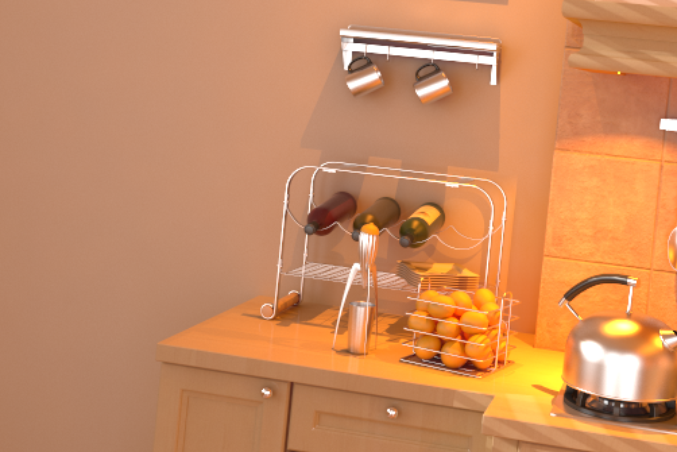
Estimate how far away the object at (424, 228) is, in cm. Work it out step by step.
Edges: (400, 245), (442, 208)
Physical size ≈ 13.5 cm
Size in the image = √((442 − 400)² + (245 − 208)²) = 56 px
Focal length ≈ 1200 px
Distance from the camera = focal length × physical size / size in the image = 1200 × 13.5 / 56 = 289.3 cm
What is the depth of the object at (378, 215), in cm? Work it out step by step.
Edges: (351, 233), (398, 204)
Physical size ≈ 13.5 cm
Size in the image = √((398 − 351)² + (233 − 204)²) = 55 px
Distance from the camera = focal length × physical size / size in the image = 1200 × 13.5 / 55 = 294.5 cm
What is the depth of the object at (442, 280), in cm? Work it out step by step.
Edges: (398, 274), (478, 285)
Physical size ≈ 19.4 cm
Size in the image = √((478 − 398)² + (285 − 274)²) = 81 px
Distance from the camera = focal length × physical size / size in the image = 1200 × 19.4 / 81 = 287.4 cm
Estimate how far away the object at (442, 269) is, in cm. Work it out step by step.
Edges: (398, 269), (477, 273)
Physical size ≈ 19.0 cm
Size in the image = √((477 − 398)² + (273 − 269)²) = 79 px
Distance from the camera = focal length × physical size / size in the image = 1200 × 19.0 / 79 = 288.6 cm
